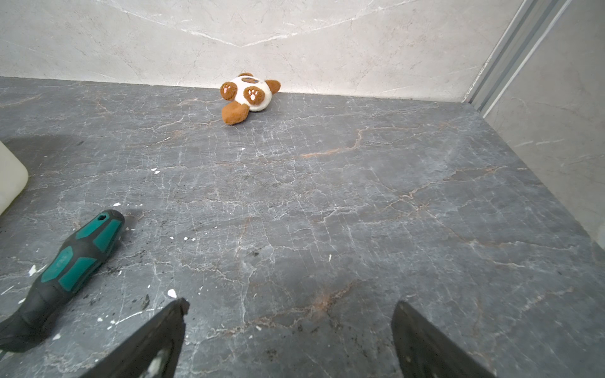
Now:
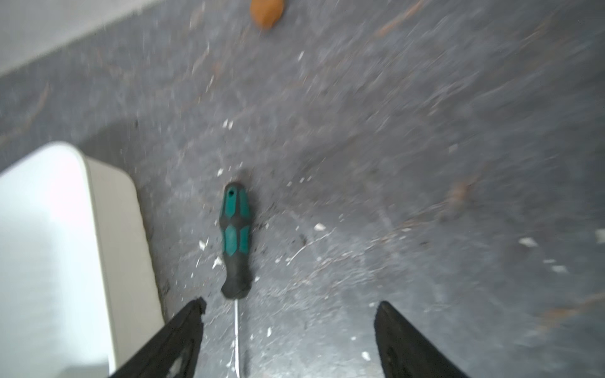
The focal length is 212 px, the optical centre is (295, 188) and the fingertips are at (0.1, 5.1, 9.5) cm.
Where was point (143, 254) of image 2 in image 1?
out of view
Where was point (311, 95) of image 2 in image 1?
[234, 175]
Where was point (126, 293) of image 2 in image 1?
out of view
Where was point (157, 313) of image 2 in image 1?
out of view
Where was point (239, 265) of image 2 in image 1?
[45, 301]
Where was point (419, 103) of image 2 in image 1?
[314, 211]
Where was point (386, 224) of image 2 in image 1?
[241, 314]
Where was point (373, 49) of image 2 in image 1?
[295, 164]
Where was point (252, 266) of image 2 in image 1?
[65, 317]
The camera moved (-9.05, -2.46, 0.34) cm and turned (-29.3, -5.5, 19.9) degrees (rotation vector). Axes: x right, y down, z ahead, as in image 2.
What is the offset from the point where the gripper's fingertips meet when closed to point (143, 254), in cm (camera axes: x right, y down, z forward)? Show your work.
In image 1: out of view, so can't triangulate
Estimated depth: about 22.5 cm
Right of the camera: about -16.2 cm
Down from the camera: about 6.5 cm
Offset = (right, down, depth) - fingertips = (-16.2, 6.5, 22.5) - (0.1, 5.1, 9.5) = (-16.3, 1.4, 13.0) cm
If I closed now, would that point be between the fingertips? no
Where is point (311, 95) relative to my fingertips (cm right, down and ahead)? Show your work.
In image 1: (234, 175)
Lens distortion: small
With the camera's turn undone = (234, 175) rotated by (29.3, 5.5, -19.9) degrees = (227, 79)
Disparity in x = 227 - 311 = -84 px
Pixels from centre = 227 - 295 = -68 px
Depth = (focal length * move right - pixels from centre * move ahead) / disparity = (212 * (-9.05) - (-68) * 0.34) / (-84) = (-1918.6 - (-23.12)) / (-84) = -1895.48 / (-84) = 22.6 cm
Right of the camera: about 1.7 cm
Down from the camera: about -9.3 cm
Offset = (right, down, depth) - fingertips = (1.7, -9.3, 22.6) - (0.1, 5.1, 9.5) = (1.6, -14.4, 13.1) cm
If I closed now, would that point be between the fingertips? no
